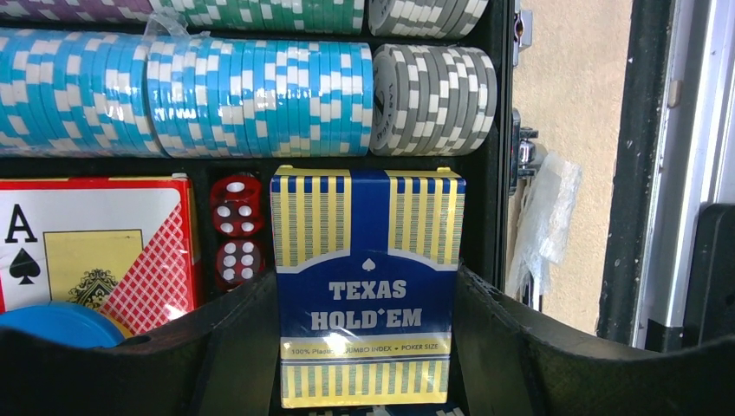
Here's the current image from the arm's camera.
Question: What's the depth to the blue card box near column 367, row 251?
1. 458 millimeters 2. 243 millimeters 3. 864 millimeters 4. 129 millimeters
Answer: 4

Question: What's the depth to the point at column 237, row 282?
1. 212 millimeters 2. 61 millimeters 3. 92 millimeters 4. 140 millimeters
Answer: 4

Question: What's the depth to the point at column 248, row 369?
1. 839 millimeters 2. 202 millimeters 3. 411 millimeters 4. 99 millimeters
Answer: 4

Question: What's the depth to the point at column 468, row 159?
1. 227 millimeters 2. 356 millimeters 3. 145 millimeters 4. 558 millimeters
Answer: 3

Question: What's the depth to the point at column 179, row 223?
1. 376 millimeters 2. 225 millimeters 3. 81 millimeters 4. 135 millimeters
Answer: 4

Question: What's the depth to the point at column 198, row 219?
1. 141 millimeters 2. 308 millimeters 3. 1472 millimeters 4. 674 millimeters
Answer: 1

